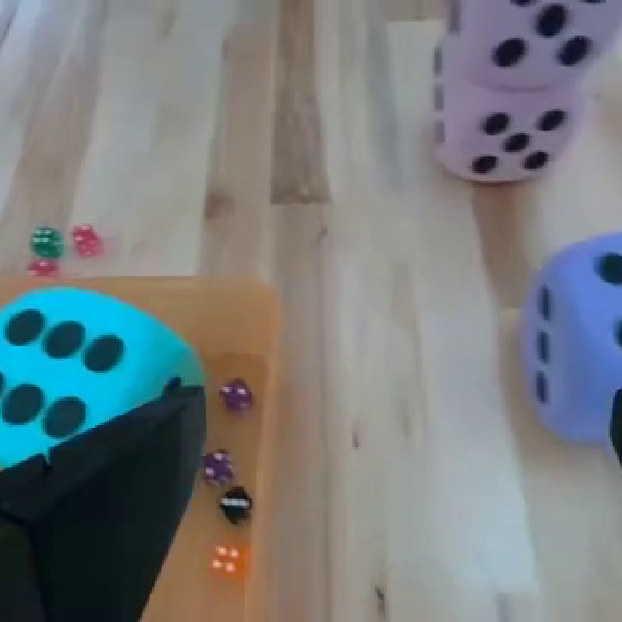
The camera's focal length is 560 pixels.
Which half of a mirrored copy of this photo contains the teal die at (71, 356), left or right? Answer: Right.
For the red die at (87, 241) to switch to the other side of the gripper, must it move left or right in the camera's view? Answer: Right.
If the image is read out row by row starting from the top, is the pink die at (533, 40) reached before the red die at (87, 241)? Answer: Yes.
Does a push to the left in the image carry the pink die at (533, 40) away from or toward the red die at (87, 241)? Answer: Toward.
If y counts upward from the bottom of the image, does max(y of the teal die at (71, 356), y of the pink die at (533, 40)) equal the y of the teal die at (71, 356)? Answer: No.
Which direction would be a mistaken instruction for sliding from the pink die at (533, 40) over to the teal die at (71, 356) in this image, right or left? Answer: Right.
